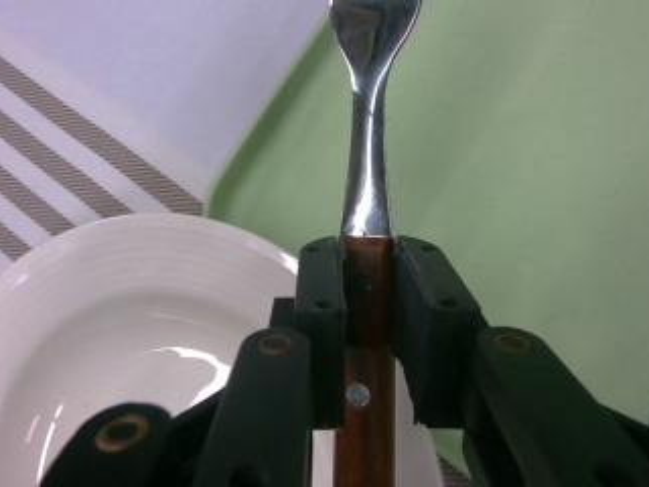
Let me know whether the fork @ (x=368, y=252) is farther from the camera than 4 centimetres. yep
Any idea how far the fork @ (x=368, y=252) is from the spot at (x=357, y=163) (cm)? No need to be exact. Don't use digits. two centimetres
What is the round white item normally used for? Serving food.
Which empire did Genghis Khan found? The Mongol Empire.
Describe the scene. A dark gripper holds a utensil with a shiny metal neck and a brown handle. Below it are a glossy white dish on the left and a smooth green surface with a rounded corner on the right. A white and brown striped cloth and a pale surface are visible at the upper left.
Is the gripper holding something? Yes, a utensil.
